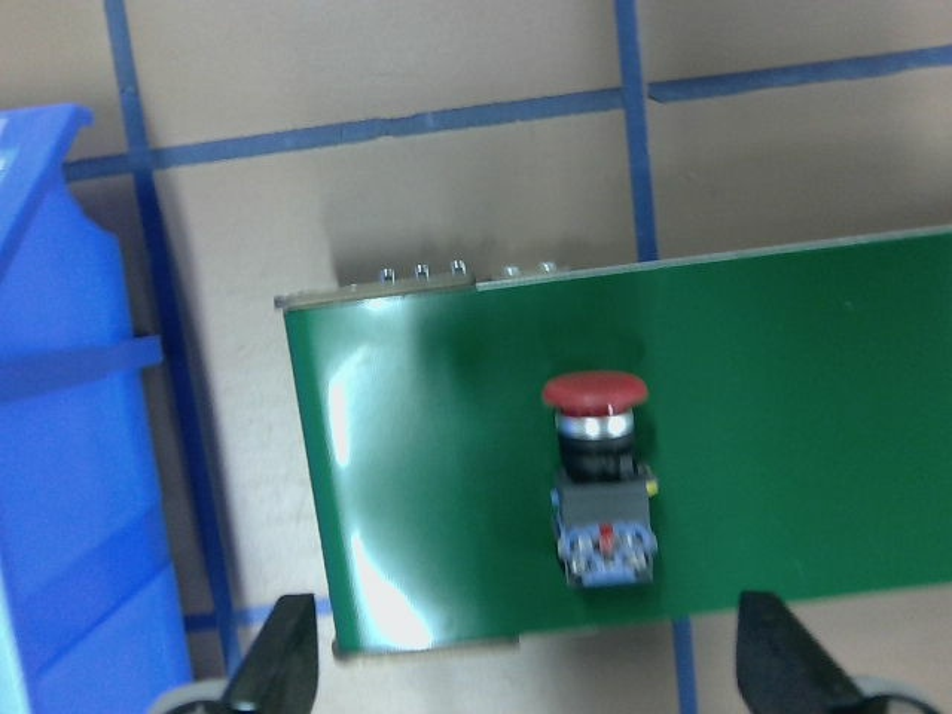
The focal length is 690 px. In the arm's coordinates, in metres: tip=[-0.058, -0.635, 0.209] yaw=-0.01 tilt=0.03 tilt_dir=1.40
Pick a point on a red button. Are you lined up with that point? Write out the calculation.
Red button: at (580, 393)
Spot straight below the gripper: (511, 474)
Offset right in the image ≈ 0.027 m
Offset up in the image ≈ 0.034 m
Image right, in the arm's axes = (cos(yaw), sin(yaw)) = (cos(-0.01), sin(-0.01)) = (1.000, -0.010)
Image up, in the arm's axes = (-sin(yaw), cos(yaw)) = (0.010, 1.000)
Move = offset right × image right + offset up × image up = 0.027 × (1.000, -0.010) + 0.034 × (0.010, 1.000) = (0.027, 0.034) m
Goal = tip + move = (-0.058, -0.635) + (0.027, 0.034) = (-0.031, -0.601) m
Length of the move = √(0.027² + 0.034²) = 0.043 m
Lined up (within 0.02 m)? 0.043 ≥ 0.02, so no
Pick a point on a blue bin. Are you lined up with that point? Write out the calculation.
Blue bin: at (91, 613)
Spot straight below the gripper: (511, 474)
Offset right in the image ≈ -0.174 m
Offset up in the image ≈ -0.055 m
Image right, in the arm's axes = (cos(yaw), sin(yaw)) = (cos(-0.01), sin(-0.01)) = (1.000, -0.010)
Image up, in the arm's axes = (-sin(yaw), cos(yaw)) = (0.010, 1.000)
Move = offset right × image right + offset up × image up = -0.174 × (1.000, -0.010) + (-0.055) × (0.010, 1.000) = (-0.175, -0.053) m
Goal = tip + move = (-0.058, -0.635) + (-0.175, -0.053) = (-0.233, -0.688) m
Length of the move = √((-0.175)² + (-0.053)²) = 0.183 m
Lined up (within 0.02 m)? 0.183 ≥ 0.02, so no
